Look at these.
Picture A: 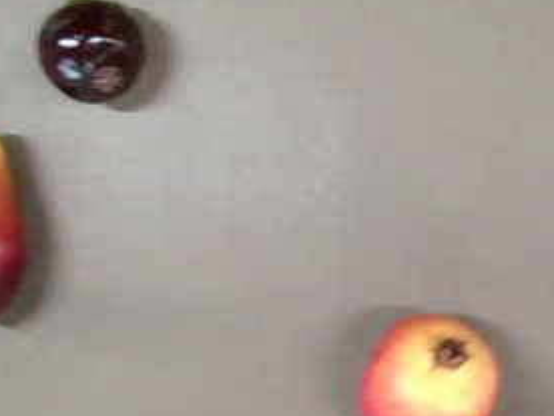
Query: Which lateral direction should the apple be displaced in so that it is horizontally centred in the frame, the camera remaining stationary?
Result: Left.
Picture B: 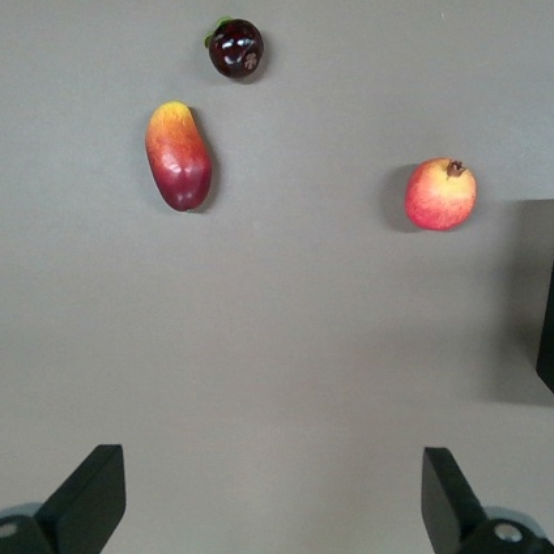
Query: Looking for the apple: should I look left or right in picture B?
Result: Right.
